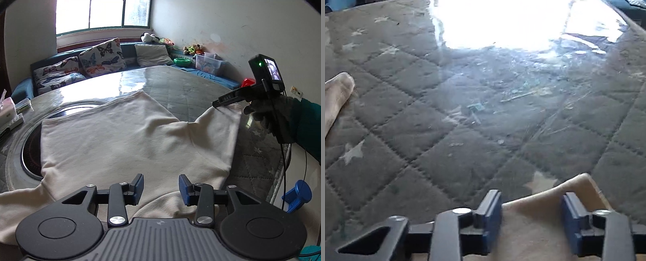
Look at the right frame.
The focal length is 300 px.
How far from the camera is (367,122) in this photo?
0.246 meters

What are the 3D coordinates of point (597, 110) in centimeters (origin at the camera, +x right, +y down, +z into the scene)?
(9.5, -1.7, 24.2)

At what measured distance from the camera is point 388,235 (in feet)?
0.256

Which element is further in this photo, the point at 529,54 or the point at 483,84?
the point at 529,54

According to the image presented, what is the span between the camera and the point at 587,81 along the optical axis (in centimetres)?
27.4

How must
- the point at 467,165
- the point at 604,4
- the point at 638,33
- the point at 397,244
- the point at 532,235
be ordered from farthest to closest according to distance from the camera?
1. the point at 604,4
2. the point at 638,33
3. the point at 467,165
4. the point at 532,235
5. the point at 397,244

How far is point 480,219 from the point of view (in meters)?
0.103

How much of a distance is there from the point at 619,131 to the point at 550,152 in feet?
0.209

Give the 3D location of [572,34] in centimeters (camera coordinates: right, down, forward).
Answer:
(10.8, -12.2, 35.3)

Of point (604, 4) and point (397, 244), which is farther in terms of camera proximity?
point (604, 4)

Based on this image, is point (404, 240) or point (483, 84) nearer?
point (404, 240)

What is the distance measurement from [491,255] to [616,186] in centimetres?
9.7

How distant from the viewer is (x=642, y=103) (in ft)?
0.807

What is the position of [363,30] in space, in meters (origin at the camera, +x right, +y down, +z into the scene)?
(-0.188, -0.148, 0.405)

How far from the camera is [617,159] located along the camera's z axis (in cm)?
20.0

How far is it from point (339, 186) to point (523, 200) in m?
0.134

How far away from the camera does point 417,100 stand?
0.265 metres

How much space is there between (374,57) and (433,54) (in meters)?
0.076

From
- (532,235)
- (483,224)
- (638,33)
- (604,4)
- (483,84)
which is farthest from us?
(604,4)

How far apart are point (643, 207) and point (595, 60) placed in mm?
189

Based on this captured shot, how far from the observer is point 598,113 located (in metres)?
0.240

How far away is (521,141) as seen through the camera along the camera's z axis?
0.220 m

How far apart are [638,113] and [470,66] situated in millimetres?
172
